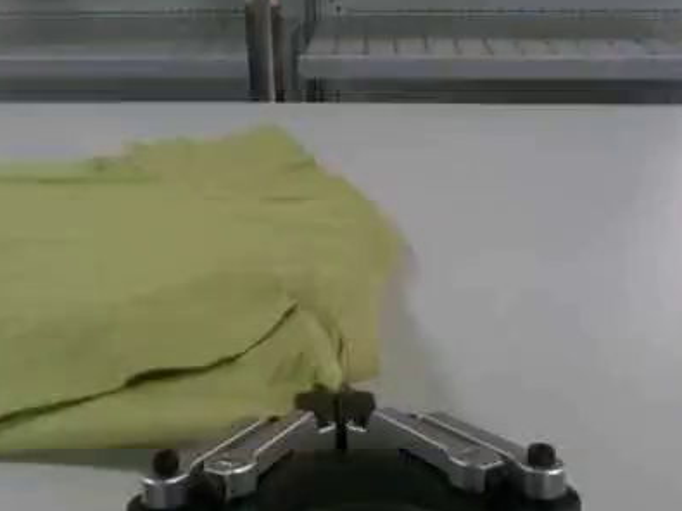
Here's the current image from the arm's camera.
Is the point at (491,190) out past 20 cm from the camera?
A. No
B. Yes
B. Yes
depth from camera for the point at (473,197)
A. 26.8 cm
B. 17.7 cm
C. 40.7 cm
C. 40.7 cm
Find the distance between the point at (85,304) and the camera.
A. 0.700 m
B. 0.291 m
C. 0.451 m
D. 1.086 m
B. 0.291 m
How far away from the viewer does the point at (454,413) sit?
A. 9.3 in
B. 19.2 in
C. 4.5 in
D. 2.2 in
A. 9.3 in
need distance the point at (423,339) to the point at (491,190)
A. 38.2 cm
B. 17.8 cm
B. 17.8 cm
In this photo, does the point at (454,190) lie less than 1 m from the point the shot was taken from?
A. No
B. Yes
B. Yes
